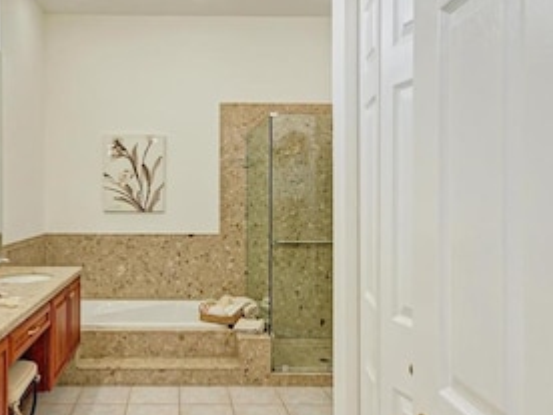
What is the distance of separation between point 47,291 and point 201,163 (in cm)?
211

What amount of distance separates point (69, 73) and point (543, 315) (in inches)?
167

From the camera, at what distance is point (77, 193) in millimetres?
4184

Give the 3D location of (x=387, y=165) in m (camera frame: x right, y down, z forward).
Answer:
(0.31, -0.12, 1.64)

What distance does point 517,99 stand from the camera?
727 mm

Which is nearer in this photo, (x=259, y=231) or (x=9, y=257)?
(x=9, y=257)

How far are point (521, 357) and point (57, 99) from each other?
4.18 metres

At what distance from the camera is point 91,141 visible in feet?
13.8

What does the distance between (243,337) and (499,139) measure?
327 centimetres

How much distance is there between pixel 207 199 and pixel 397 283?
119 inches

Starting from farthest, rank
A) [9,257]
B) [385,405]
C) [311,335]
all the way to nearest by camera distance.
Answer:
1. [311,335]
2. [9,257]
3. [385,405]

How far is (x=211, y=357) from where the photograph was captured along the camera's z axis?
3.88 metres

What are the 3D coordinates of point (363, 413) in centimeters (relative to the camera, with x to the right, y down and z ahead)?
(28, 72, 192)

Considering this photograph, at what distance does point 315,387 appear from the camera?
12.5 feet

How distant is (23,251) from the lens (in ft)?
11.6

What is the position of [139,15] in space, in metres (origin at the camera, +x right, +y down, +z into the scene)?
(-1.17, -1.62, 4.23)

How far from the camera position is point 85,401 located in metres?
3.24

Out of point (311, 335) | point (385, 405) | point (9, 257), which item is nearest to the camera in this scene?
point (385, 405)

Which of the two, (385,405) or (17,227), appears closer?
(385,405)

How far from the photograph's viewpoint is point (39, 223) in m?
3.96

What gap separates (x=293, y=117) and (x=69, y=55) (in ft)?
6.37

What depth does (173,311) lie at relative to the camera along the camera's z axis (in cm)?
425

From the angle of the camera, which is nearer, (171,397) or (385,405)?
(385,405)
